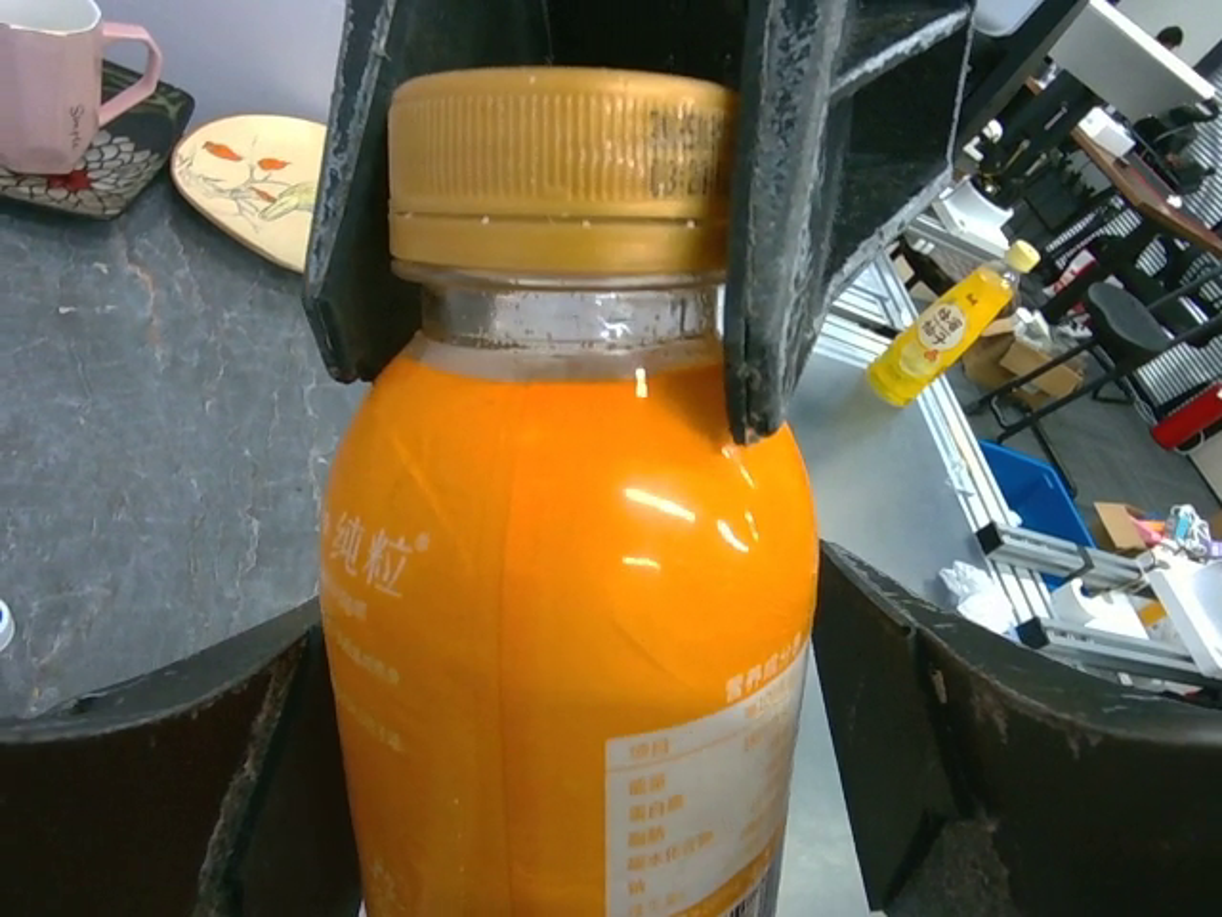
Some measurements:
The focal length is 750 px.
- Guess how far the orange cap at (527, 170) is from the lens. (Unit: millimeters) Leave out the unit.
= 68
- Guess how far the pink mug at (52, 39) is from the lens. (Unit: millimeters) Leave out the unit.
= 448
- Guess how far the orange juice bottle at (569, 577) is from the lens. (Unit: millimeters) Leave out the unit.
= 68
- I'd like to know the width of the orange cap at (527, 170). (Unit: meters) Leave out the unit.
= 0.018
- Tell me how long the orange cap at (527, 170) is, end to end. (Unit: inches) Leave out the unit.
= 1.4
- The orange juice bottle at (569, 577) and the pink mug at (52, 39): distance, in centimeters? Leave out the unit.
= 57.5
